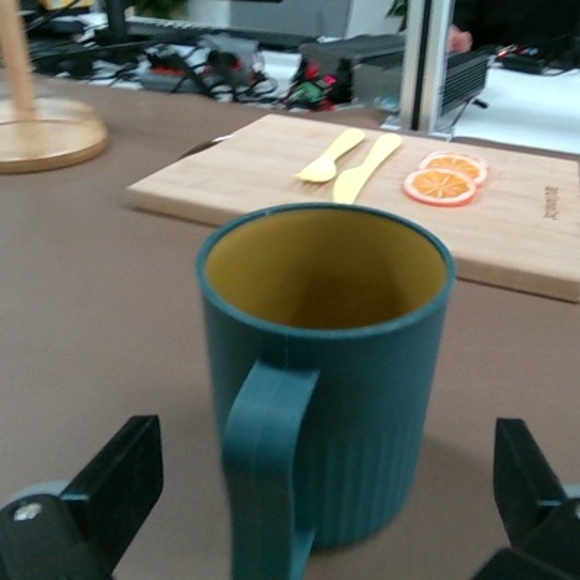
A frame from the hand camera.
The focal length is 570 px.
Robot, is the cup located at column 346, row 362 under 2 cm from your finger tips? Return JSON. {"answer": false}
